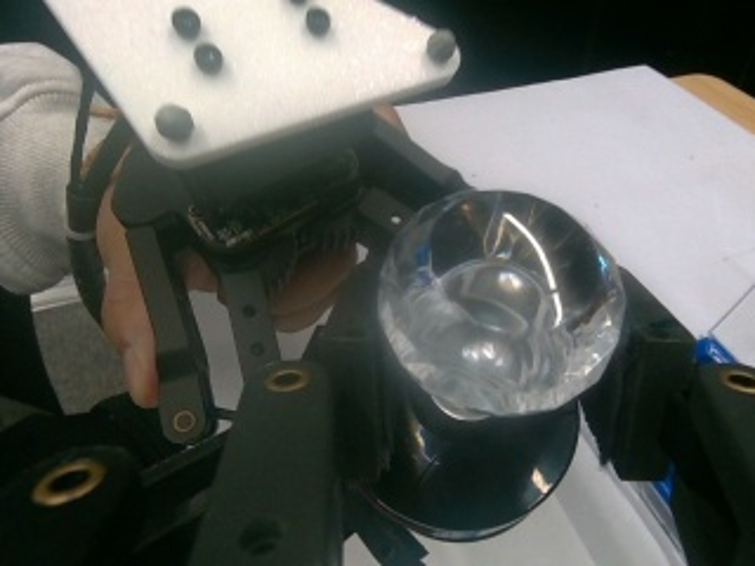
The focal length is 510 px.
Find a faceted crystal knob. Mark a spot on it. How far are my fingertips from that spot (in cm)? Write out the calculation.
Where the fingertips would meet: at (482, 322), depth ≈ 11.2 cm
Faceted crystal knob: at (501, 293), depth ≈ 9.0 cm
Forward = object depth - fingertip depth = 9.0 - 11.2 = -2.2 cm
Right of the fingertips ≈ 0.1 cm
Down from the fingertips ≈ -0.7 cm
Straight-line distance = √(forward² + right² + down²) = √((-2.2)² + 0.1² + (-0.7)²) = 2.3 cm
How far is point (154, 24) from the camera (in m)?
0.086
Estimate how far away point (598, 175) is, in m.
0.411
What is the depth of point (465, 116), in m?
0.470
